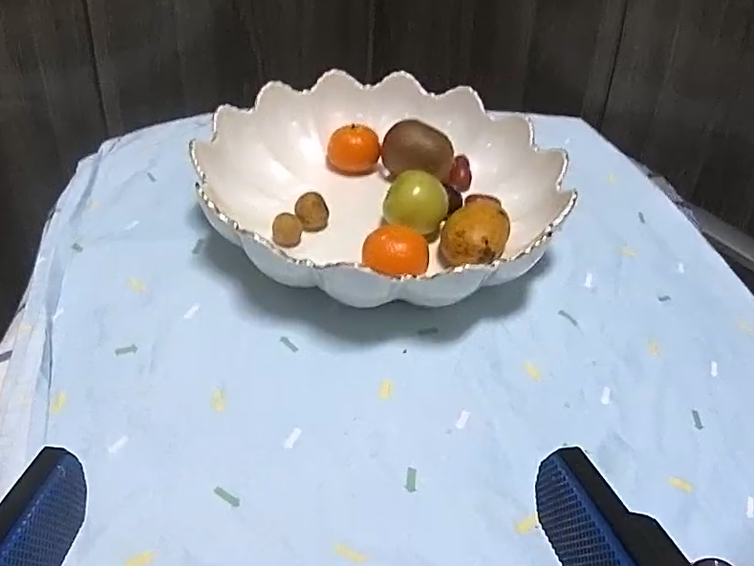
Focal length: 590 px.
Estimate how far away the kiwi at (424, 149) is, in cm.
49.2
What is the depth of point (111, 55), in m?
0.59
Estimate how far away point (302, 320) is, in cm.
37.9
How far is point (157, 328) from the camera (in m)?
0.37
